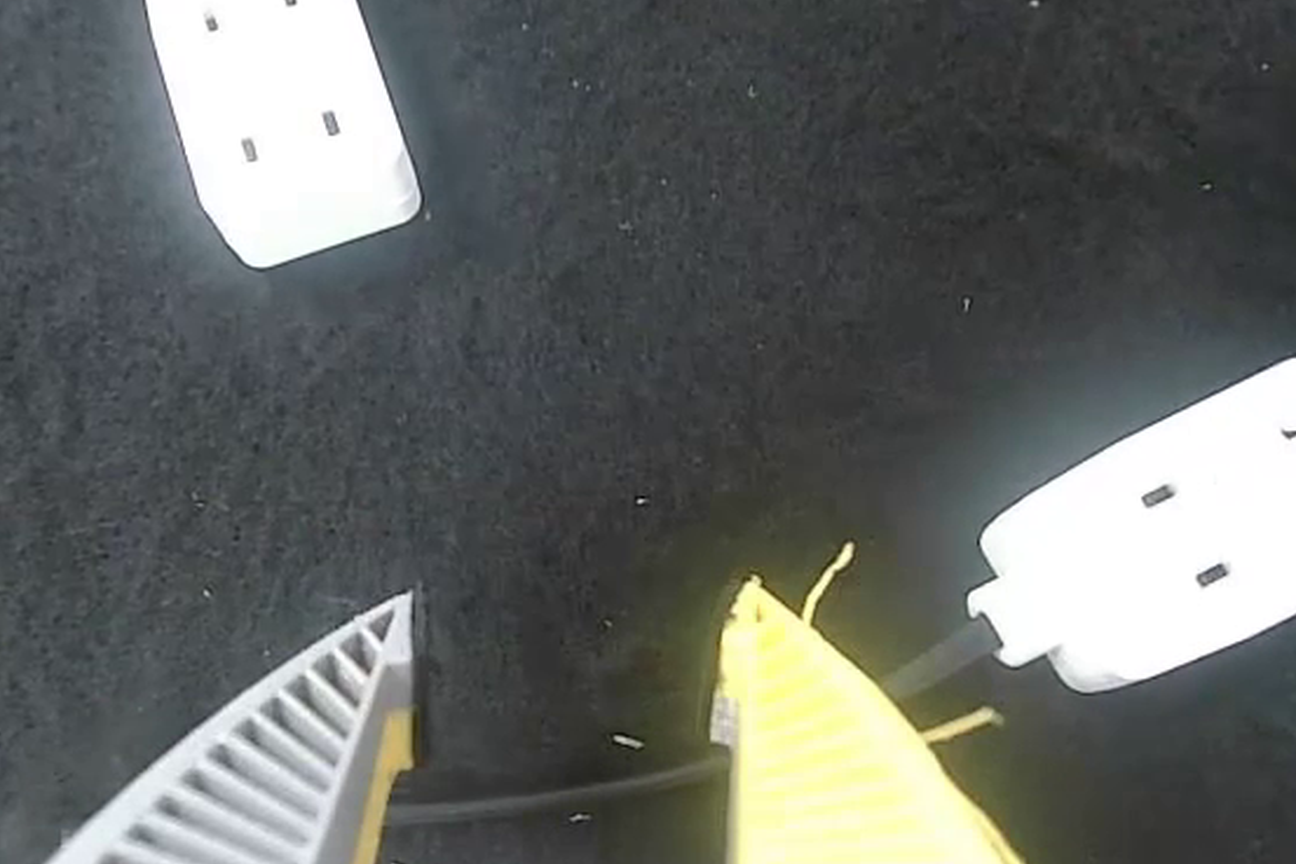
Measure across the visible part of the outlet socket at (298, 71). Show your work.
Physical span ≈ 2.9 cm
Endpoints: (175, 112), (371, 48)
Apparent span = sqrt((371 - 175)^2 + (112 - 48)^2) = 206 px
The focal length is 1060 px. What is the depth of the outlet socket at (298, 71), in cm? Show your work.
Depth = focal length * physical span / apparent span = 1060 * 2.9 / 206 = 14.9 cm
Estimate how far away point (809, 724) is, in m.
0.107
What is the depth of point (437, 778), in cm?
15.1
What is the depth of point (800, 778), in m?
0.100
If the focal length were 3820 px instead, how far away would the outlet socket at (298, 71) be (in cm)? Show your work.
Depth = focal length * physical span / apparent span = 3820 * 2.9 / 206 = 53.8 cm
